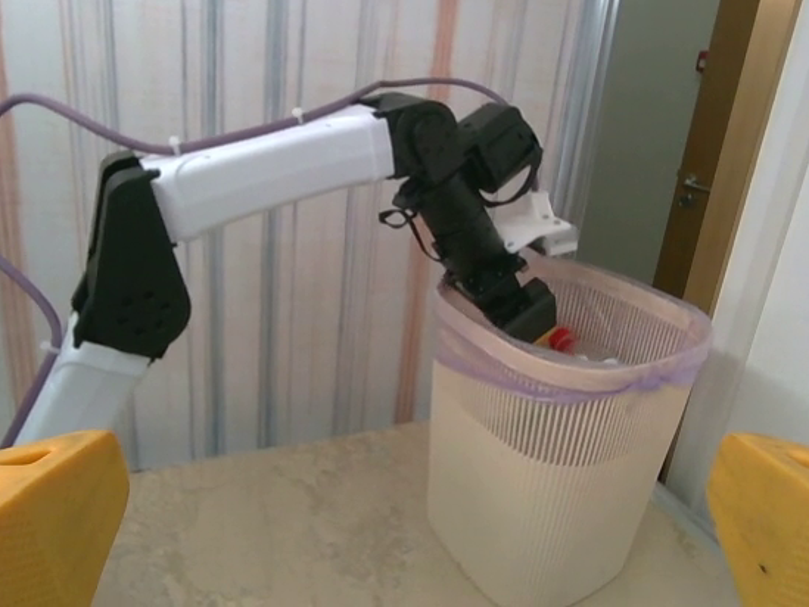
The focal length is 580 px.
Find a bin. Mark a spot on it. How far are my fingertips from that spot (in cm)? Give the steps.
Where the fingertips would meet: pixel (416, 459), depth ≈ 9.4 cm
Bin: pixel (551, 441), depth ≈ 50.3 cm
Ahead = object depth − fingertip depth = 50.3 − 9.4 = 40.9 cm
Right of the fingertips ≈ 12.1 cm
Down from the fingertips ≈ 13.3 cm
Straight-line distance = √(ahead² + right² + down²) = √(40.9² + 12.1² + 13.3²) = 44.7 cm
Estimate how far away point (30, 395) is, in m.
0.42
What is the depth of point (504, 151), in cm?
51.7
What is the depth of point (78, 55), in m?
0.63
